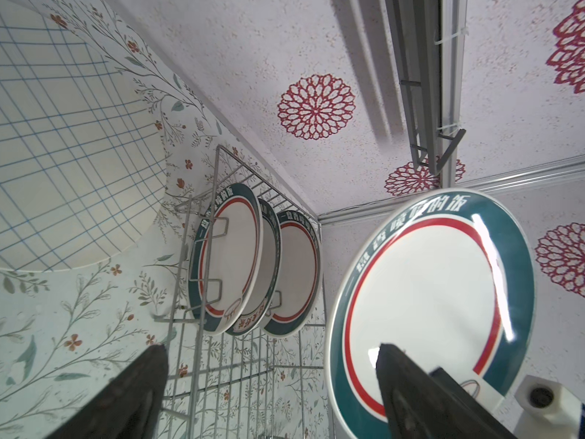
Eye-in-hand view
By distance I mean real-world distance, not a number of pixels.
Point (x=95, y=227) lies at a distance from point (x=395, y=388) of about 312 mm.
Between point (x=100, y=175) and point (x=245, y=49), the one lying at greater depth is point (x=245, y=49).
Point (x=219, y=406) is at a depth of 372 mm.
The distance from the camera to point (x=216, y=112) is 524 mm.
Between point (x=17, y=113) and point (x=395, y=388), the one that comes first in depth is point (x=395, y=388).
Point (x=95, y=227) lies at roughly 258 mm from the camera.
